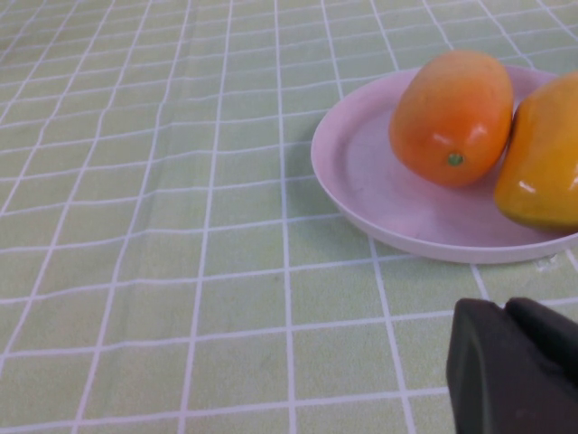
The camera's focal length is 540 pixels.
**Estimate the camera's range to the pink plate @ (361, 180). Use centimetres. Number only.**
34.0

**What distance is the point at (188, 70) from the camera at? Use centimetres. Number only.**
49.1

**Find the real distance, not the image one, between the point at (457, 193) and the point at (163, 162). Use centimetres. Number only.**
20.2

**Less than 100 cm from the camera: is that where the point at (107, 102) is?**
Yes

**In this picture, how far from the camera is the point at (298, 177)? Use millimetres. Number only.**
354

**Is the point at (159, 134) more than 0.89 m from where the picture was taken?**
No

